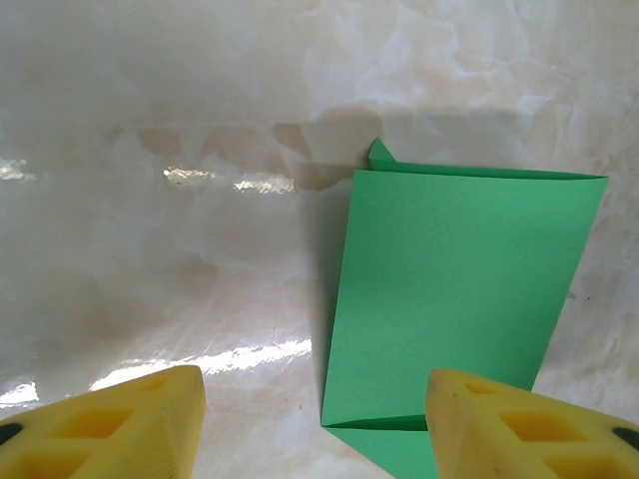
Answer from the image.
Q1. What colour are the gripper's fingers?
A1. The gripper's fingers are yellow.

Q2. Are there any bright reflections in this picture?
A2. Yes, bright glare shows on the shiny surface, mostly on the left side.

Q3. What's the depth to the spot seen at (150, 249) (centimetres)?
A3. 10.7 centimetres

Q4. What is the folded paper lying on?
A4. a shiny, marble-patterned surface

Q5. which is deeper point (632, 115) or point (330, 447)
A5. point (632, 115)

